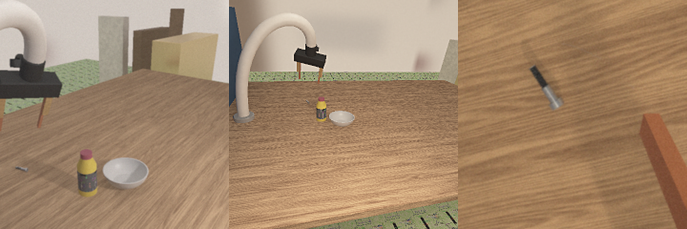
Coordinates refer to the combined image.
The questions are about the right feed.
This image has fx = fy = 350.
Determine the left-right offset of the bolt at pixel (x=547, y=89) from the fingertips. right by 0.4 inches
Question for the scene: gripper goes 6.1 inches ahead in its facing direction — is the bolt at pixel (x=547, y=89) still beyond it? no
